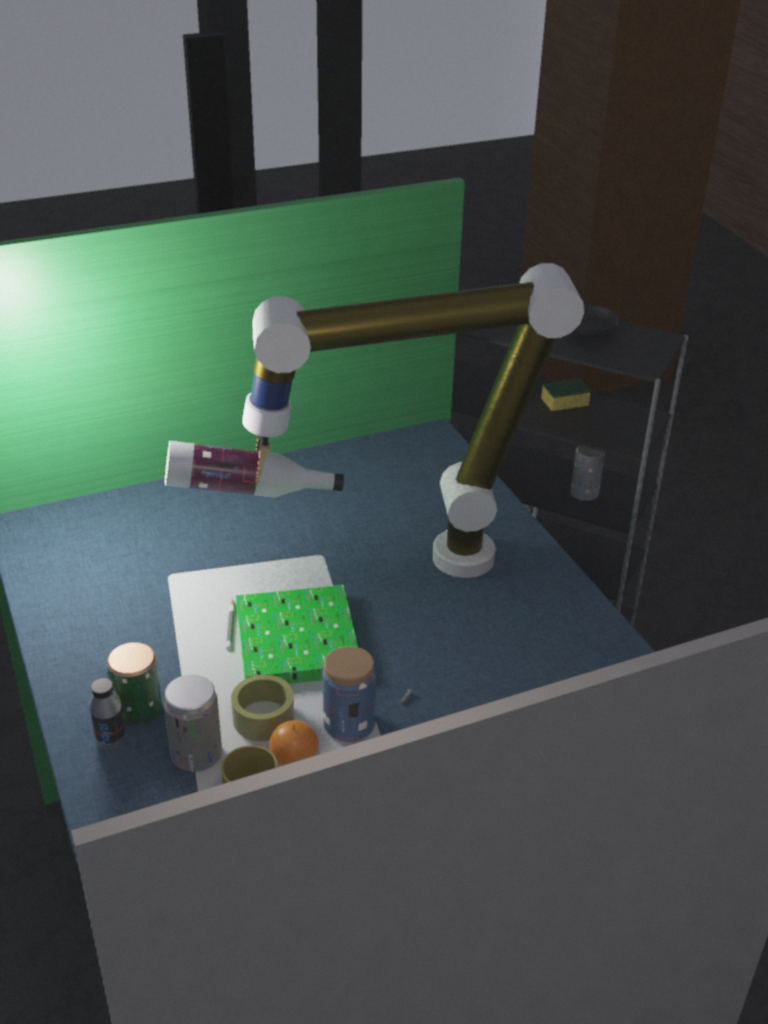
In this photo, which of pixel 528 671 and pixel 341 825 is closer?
pixel 341 825

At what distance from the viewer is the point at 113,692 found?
1747 mm

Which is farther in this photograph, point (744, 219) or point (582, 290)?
point (744, 219)

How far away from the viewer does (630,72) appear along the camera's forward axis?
364.3 cm

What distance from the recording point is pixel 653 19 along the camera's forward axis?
357.3 cm

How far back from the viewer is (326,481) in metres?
2.027

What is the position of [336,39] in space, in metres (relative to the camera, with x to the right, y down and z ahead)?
(-0.169, -1.680, 4.187)

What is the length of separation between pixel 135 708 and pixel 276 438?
0.793m

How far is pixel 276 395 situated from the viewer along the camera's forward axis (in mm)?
1889

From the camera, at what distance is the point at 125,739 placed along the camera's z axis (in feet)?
5.904

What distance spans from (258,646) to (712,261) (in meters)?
4.020

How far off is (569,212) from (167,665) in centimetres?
263.2

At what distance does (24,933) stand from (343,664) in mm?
1190

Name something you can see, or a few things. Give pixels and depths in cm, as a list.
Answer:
- box (293,631): 196.7 cm
- can (135,682): 177.1 cm

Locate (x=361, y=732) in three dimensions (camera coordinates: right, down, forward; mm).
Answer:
(-34, 336, 1793)

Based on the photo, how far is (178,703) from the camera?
1.680m

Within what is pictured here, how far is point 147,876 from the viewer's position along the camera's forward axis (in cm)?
120.0

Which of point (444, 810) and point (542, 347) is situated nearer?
point (444, 810)
